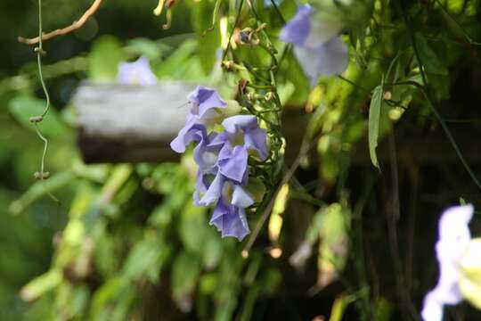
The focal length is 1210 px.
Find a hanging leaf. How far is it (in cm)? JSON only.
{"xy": [374, 123], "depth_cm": 134.3}
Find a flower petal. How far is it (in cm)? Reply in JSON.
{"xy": [323, 59], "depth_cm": 145.0}
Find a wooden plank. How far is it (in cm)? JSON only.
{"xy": [129, 120], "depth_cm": 203.0}
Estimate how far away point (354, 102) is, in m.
1.796
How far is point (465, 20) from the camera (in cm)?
168.0
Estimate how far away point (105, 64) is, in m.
2.706
